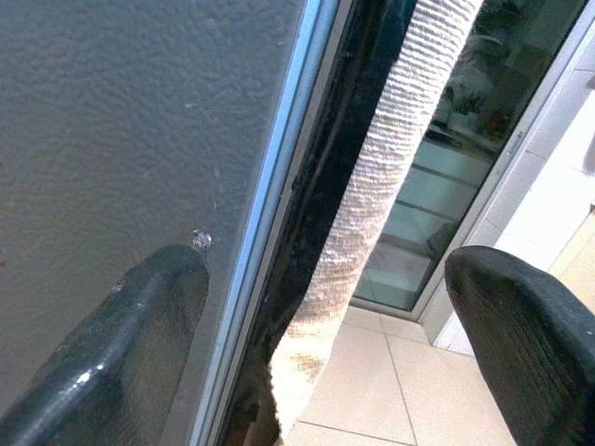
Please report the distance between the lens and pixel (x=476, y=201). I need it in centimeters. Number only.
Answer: 109.3
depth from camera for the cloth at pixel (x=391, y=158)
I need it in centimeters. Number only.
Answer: 11.0
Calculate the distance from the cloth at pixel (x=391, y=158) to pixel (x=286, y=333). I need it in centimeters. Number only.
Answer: 7.5
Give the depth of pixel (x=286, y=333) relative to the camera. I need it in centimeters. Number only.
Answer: 14.1
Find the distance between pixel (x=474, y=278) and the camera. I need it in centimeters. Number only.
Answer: 8.7
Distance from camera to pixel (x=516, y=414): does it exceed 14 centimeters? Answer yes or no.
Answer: no
